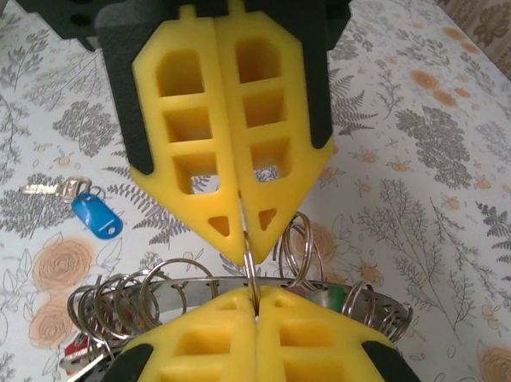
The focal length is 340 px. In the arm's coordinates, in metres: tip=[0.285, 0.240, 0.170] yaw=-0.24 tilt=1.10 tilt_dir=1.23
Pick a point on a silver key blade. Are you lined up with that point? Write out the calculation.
Silver key blade: at (48, 190)
Going straight down, the gripper lands at: (209, 375)
Offset right in the image ~ -0.141 m
Offset up in the image ~ 0.132 m
Image right, in the arm's axes = (cos(yaw), sin(yaw)) = (cos(-0.24), sin(-0.24)) = (0.971, -0.238)
Image up, in the arm's axes = (-sin(yaw), cos(yaw)) = (0.238, 0.971)
Move = offset right * image right + offset up * image up = -0.141 * (0.971, -0.238) + 0.132 * (0.238, 0.971) = (-0.105, 0.162) m
Goal = tip + move = (0.285, 0.240) + (-0.105, 0.162) = (0.180, 0.402) m
Length of the move = sqrt((-0.105)**2 + 0.162**2) = 0.193 m
Lined up (within 0.02 m)? 0.193 >= 0.02, so no
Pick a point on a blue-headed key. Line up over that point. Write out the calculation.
Blue-headed key: at (96, 214)
Going straight down, the gripper lands at: (209, 375)
Offset right in the image ~ -0.097 m
Offset up in the image ~ 0.110 m
Image right, in the arm's axes = (cos(yaw), sin(yaw)) = (cos(-0.24), sin(-0.24)) = (0.971, -0.238)
Image up, in the arm's axes = (-sin(yaw), cos(yaw)) = (0.238, 0.971)
Move = offset right * image right + offset up * image up = -0.097 * (0.971, -0.238) + 0.110 * (0.238, 0.971) = (-0.068, 0.130) m
Goal = tip + move = (0.285, 0.240) + (-0.068, 0.130) = (0.217, 0.370) m
Length of the move = sqrt((-0.068)**2 + 0.130**2) = 0.147 m
Lined up before the move (within 0.02 m)? 0.147 >= 0.02, so no
